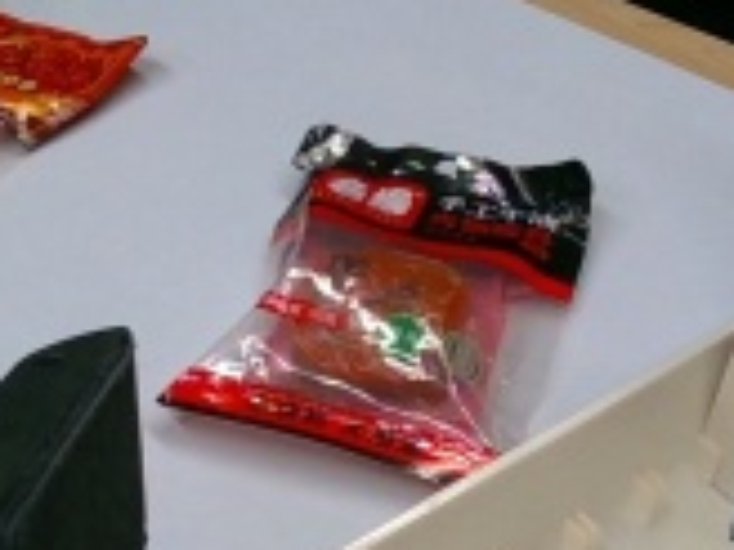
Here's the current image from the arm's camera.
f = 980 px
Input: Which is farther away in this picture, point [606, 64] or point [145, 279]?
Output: point [606, 64]
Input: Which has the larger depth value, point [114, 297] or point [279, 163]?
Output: point [279, 163]
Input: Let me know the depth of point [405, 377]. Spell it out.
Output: twenty-nine centimetres
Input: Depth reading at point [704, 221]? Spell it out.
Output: thirty-eight centimetres
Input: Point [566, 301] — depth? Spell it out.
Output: thirty-three centimetres
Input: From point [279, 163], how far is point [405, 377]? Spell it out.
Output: fifteen centimetres
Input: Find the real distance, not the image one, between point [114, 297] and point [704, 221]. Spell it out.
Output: twenty-two centimetres
